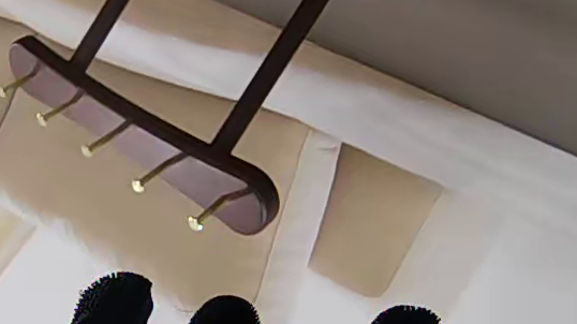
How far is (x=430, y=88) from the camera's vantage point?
21.78 inches

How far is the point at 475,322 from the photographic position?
0.498 meters

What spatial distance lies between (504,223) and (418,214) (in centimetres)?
6.3

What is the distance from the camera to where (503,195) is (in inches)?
20.69

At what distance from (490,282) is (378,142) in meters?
0.144

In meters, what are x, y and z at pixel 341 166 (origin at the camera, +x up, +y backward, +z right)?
(-0.005, -0.551, 0.043)

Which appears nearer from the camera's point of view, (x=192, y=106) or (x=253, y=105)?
(x=253, y=105)

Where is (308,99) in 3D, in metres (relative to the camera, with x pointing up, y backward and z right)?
(0.058, -0.570, 0.015)

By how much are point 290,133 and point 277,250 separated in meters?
0.107

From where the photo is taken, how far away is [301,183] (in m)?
0.535

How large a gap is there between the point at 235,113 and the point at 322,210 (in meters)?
0.185

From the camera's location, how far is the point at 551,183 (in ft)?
1.719

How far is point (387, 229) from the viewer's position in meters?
0.527

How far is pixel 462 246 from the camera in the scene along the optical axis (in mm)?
517

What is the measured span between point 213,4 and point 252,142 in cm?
16.7

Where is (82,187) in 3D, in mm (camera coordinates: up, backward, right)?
(-26, -591, -217)

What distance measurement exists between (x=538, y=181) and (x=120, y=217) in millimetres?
363

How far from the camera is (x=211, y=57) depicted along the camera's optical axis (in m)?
0.598

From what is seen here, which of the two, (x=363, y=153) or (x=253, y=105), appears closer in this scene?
(x=253, y=105)

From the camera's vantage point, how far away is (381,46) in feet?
1.722
